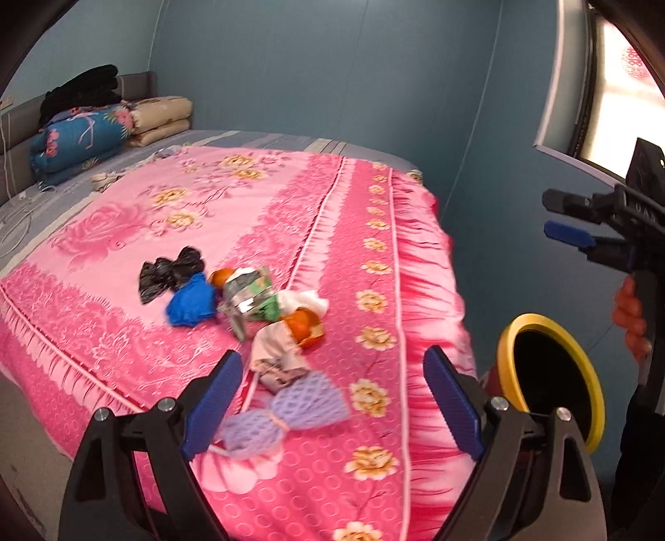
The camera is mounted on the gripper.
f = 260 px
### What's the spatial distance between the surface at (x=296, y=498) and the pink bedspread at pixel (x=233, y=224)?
The distance is about 516 mm.

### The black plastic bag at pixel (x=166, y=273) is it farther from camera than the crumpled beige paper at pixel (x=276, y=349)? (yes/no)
Yes

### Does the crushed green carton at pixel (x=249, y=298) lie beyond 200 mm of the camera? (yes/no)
Yes

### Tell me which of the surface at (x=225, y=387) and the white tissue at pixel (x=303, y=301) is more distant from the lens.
It's the white tissue at pixel (x=303, y=301).

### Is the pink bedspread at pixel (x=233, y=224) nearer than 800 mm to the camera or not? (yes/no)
Yes

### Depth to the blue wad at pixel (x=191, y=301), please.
Somewhere near 303 mm.

